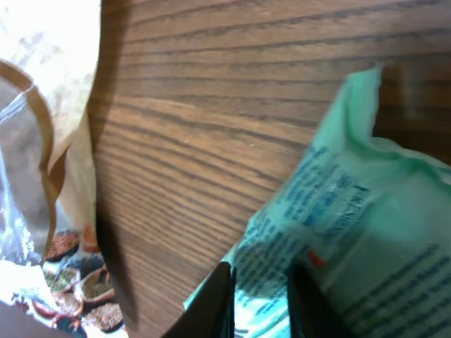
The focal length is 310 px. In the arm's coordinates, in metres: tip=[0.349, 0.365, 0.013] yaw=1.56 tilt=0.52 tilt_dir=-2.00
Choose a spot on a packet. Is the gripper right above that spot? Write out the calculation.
Packet: at (35, 34)
Where the gripper would land: (271, 279)
Gap right in the image ≈ -0.099 m
Gap up in the image ≈ 0.079 m
Image right, in the arm's axes = (cos(yaw), sin(yaw)) = (cos(1.56), sin(1.56)) = (0.011, 1.000)
Image up, in the arm's axes = (-sin(yaw), cos(yaw)) = (-1.000, 0.011)
Move = gap right · image right + gap up · image up = -0.099 · (0.011, 1.000) + 0.079 · (-1.000, 0.011) = (-0.080, -0.098) m
Goal = tip + move = (0.349, 0.365) + (-0.080, -0.098) = (0.269, 0.267) m
Length of the move = √((-0.080)² + (-0.098)²) = 0.127 m
Lined up (within 0.02 m)? 0.127 ≥ 0.02, so no
